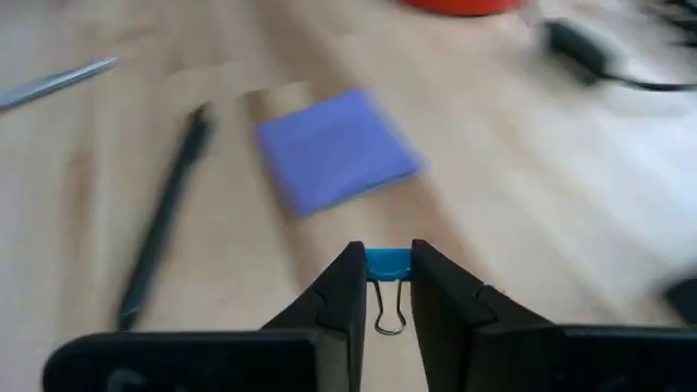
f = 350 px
Measured from the camera, the closer of the point at (320, 191) and the point at (159, 108) is the point at (320, 191).
Between the point at (212, 179) and the point at (222, 360), the nearer to the camera turns out to be the point at (222, 360).
The camera is separated from the point at (673, 145) by 22.6 centimeters.
The point at (667, 16) has a depth from the camera of 31.7 centimeters.
The picture puts the point at (486, 169) at a depth of 20.9 centimeters.
